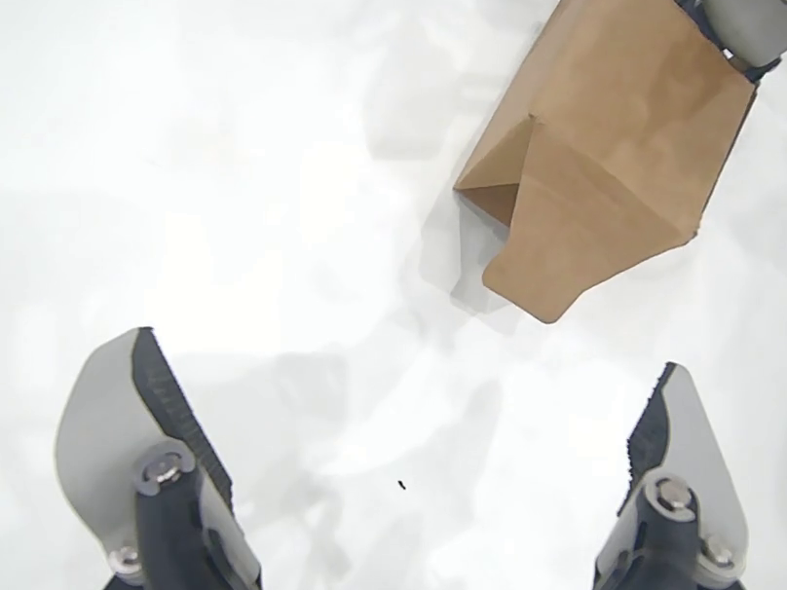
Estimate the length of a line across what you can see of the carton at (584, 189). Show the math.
Physical size ≈ 12.9 cm
Opposite edges: (518, 306), (686, 14)
Apparent size = √((686 − 518)² + (306 − 14)²) = 337 px
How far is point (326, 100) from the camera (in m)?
0.213
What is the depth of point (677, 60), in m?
0.166
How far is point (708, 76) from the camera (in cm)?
16.6
